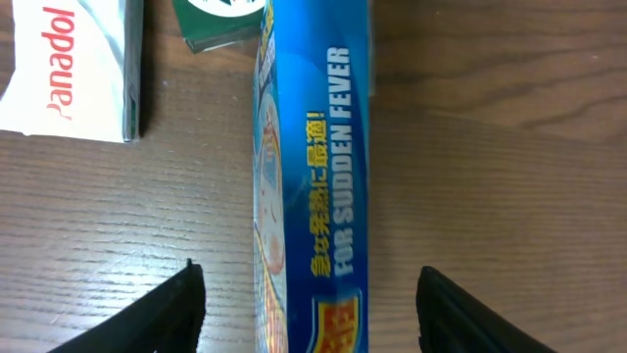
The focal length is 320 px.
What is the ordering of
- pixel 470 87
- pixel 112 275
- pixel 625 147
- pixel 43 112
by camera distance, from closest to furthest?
pixel 43 112, pixel 112 275, pixel 470 87, pixel 625 147

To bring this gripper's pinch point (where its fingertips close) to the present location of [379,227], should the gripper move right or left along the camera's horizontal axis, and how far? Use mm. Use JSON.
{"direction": "right", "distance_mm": 43}

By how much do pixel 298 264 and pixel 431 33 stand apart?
0.569 feet

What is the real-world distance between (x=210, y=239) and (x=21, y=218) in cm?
9.6

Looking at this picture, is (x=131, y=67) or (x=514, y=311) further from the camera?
(x=514, y=311)

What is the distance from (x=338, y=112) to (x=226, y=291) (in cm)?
14.2

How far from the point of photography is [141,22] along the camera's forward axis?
16.0 centimetres

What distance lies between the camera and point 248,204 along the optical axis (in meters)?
0.181

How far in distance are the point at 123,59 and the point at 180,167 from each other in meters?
0.059

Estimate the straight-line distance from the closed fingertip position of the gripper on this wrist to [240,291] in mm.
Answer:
103

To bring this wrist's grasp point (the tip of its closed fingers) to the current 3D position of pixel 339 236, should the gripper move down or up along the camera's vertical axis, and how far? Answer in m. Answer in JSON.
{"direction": "up", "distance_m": 0.019}

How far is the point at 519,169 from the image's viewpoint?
8.19 inches

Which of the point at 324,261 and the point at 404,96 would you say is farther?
the point at 404,96

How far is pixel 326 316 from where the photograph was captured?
8.3 centimetres

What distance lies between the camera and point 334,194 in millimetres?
81

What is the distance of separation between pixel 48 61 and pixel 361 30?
0.435 ft

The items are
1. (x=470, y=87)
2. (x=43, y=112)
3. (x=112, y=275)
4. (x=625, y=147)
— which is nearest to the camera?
(x=43, y=112)

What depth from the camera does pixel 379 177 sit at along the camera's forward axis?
0.193 meters

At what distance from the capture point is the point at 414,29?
0.191m

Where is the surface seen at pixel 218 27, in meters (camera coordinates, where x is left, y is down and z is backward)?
(0.044, -0.070, -0.150)

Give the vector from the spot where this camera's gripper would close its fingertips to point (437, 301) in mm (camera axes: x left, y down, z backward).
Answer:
(-34, -1, 11)

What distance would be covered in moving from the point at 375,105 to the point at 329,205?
4.89 inches

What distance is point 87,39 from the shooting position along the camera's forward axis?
13.5cm

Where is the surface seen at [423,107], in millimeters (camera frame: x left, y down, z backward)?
(-69, -42, -195)

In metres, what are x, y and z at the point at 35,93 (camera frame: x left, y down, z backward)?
(0.116, -0.034, -0.132)

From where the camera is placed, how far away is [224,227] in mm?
180

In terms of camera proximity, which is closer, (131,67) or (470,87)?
(131,67)
